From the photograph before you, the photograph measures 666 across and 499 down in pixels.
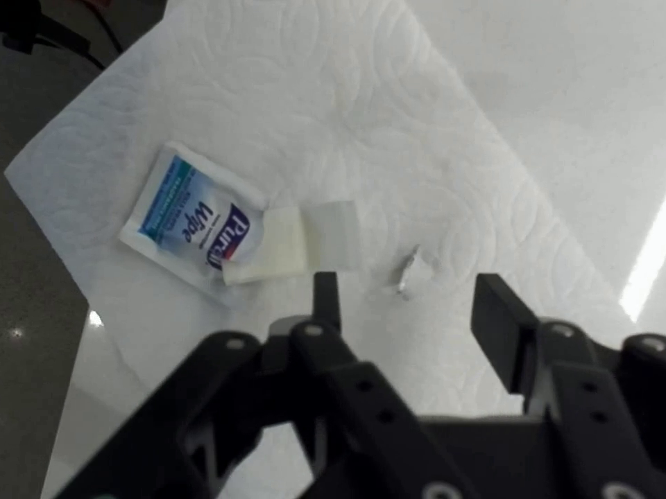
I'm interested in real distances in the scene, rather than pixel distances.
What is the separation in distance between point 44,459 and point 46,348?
0.30 metres

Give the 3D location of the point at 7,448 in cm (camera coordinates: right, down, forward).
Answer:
(-85.0, 52.1, 129.4)

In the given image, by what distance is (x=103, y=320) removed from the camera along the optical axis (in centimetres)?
22.2

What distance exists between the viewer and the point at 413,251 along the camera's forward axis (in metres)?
0.20

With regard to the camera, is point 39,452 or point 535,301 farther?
point 39,452

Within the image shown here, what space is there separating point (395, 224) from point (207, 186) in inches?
3.03

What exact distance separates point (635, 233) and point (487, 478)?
151 millimetres

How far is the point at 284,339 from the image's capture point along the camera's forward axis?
129 mm

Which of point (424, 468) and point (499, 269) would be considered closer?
point (424, 468)

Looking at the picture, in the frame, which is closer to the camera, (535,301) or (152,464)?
(152,464)

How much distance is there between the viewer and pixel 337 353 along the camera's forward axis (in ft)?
0.37

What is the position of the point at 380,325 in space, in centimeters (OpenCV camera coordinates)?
(1.9, 3.1, 21.0)

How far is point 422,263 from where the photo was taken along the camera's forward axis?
205mm

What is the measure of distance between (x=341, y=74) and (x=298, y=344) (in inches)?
4.78

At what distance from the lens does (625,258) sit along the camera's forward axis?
0.20 metres

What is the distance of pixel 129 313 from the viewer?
22.0 cm

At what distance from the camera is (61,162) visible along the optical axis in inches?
8.39
